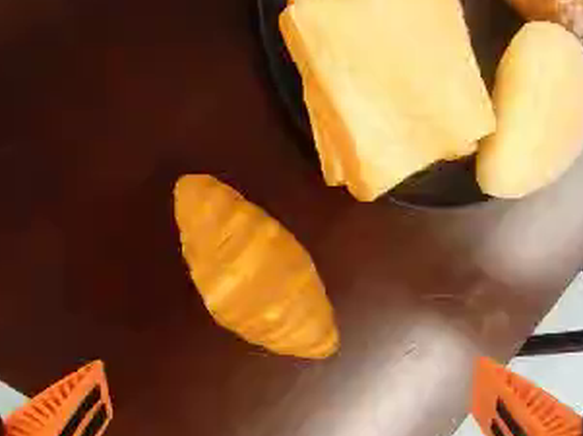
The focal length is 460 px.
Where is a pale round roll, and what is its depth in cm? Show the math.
Location: (547, 74)
Edge pixels: (524, 194), (561, 26)
Apparent size = sqrt((561 - 524)^2 + (194 - 26)^2) = 172 px
Real size ≈ 10.8 cm
Depth = focal length * real size / apparent size = 460 * 10.8 / 172 = 28.9 cm
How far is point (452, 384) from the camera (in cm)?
36.7
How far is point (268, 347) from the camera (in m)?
0.291
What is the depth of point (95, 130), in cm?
26.3
